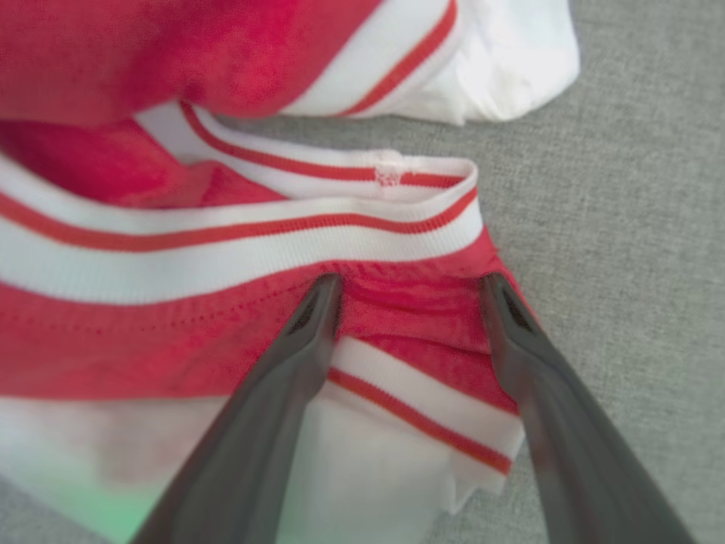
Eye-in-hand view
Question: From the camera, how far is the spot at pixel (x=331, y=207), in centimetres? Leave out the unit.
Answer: 10.2

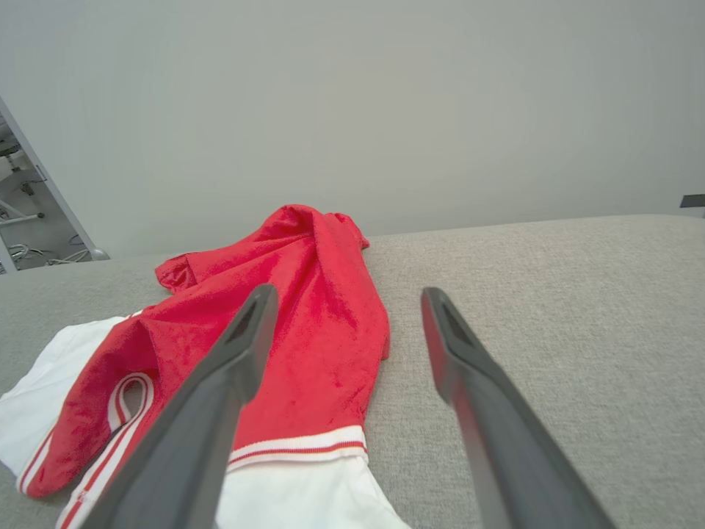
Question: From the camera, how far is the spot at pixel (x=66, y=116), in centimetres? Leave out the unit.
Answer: 63.6

